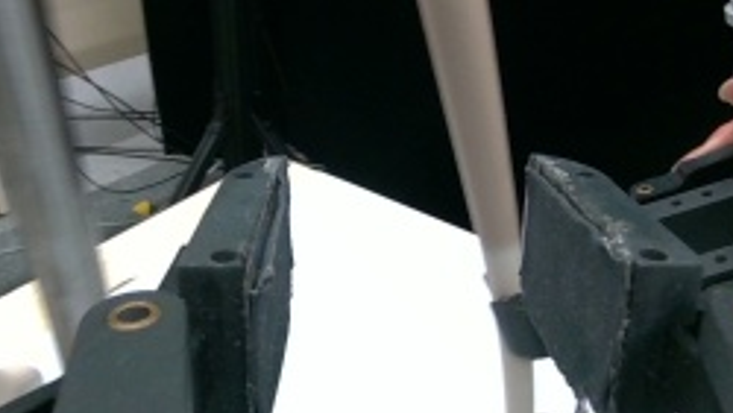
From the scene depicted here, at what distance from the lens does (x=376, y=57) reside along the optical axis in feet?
4.498

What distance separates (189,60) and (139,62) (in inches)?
18.74

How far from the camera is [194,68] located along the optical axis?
1.555 metres

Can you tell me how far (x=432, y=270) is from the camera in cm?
53.1

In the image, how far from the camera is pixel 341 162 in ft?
5.162

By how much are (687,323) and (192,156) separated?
161.0 cm

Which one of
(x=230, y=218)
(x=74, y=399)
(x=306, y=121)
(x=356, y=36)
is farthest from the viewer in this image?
(x=306, y=121)

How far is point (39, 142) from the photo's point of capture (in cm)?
14.4

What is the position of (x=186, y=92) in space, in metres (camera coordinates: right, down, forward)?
(-0.457, -0.291, 1.591)

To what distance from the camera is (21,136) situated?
0.141m

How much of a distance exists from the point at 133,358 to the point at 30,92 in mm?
100

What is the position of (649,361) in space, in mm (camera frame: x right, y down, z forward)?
(34, 18, 78)

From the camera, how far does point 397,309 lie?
1.615 ft

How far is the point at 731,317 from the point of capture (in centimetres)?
6.8

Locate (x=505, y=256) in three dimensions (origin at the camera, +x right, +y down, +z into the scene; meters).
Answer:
(0.044, 0.015, 0.204)

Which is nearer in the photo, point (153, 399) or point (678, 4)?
point (153, 399)

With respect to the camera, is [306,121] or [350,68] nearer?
[350,68]

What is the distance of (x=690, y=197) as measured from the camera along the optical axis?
0.215 m

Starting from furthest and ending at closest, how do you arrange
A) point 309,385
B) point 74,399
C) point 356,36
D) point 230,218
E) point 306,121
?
point 306,121 → point 356,36 → point 309,385 → point 230,218 → point 74,399

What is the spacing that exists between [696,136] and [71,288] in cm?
110.4

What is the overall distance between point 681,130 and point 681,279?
3.681 ft

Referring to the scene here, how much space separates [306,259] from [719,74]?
80.8 centimetres

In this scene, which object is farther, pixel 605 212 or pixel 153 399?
pixel 605 212
